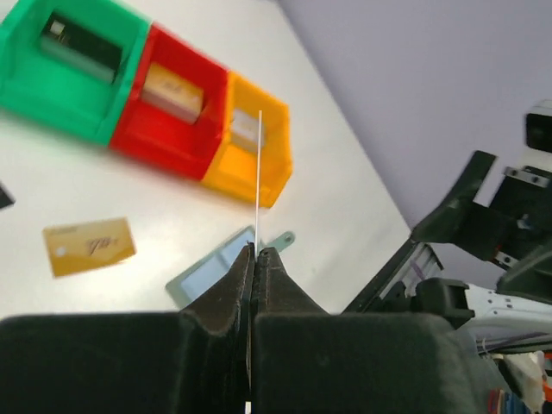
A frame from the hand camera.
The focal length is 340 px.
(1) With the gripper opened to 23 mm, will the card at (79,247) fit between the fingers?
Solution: no
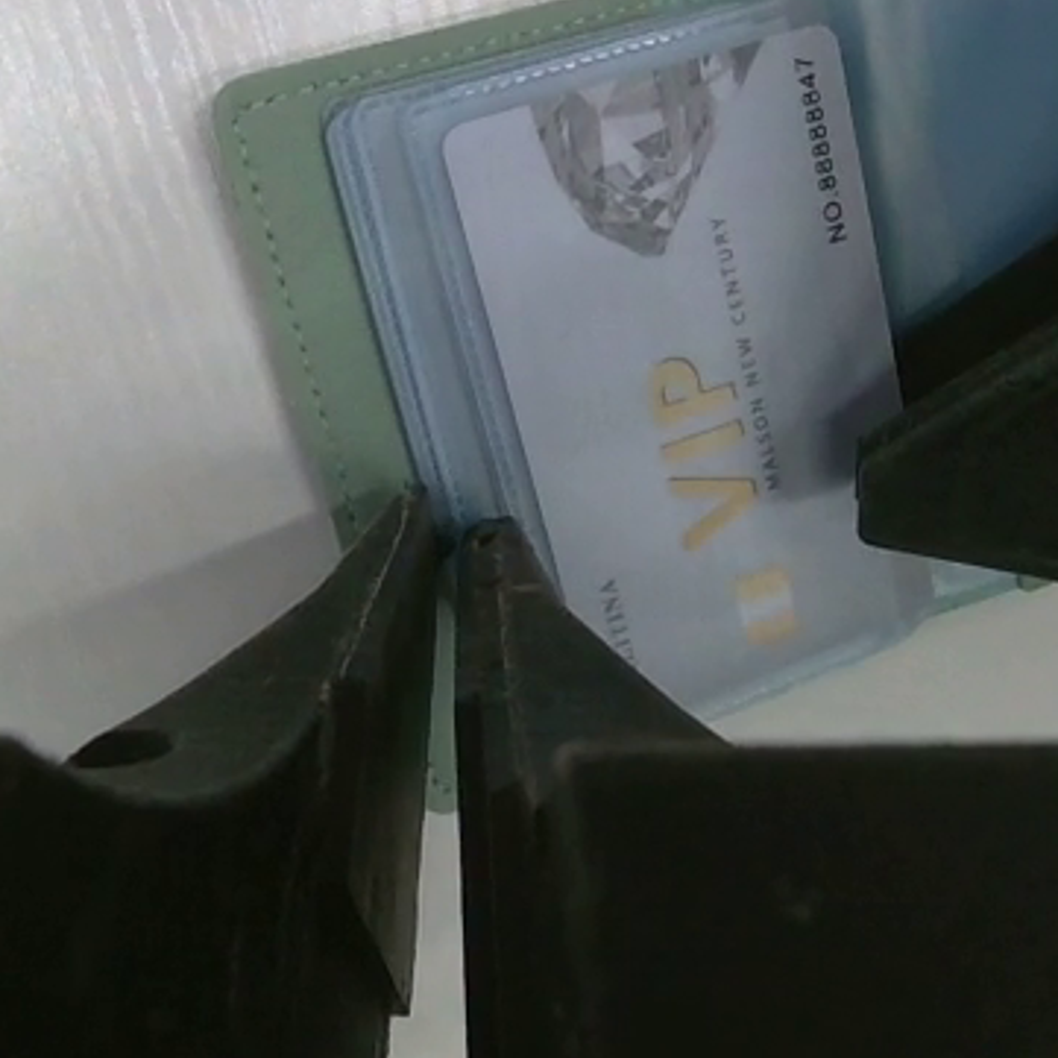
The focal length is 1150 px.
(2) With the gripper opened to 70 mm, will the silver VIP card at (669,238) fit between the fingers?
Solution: yes
